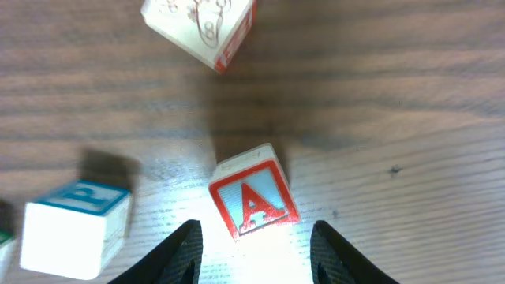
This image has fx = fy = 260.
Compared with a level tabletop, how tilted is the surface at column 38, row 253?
2 deg
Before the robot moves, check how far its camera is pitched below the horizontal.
80 deg
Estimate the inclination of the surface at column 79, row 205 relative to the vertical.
1 deg
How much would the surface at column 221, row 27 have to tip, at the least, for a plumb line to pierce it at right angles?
4 deg
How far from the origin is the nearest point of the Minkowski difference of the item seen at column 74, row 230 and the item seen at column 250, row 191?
0.045 m
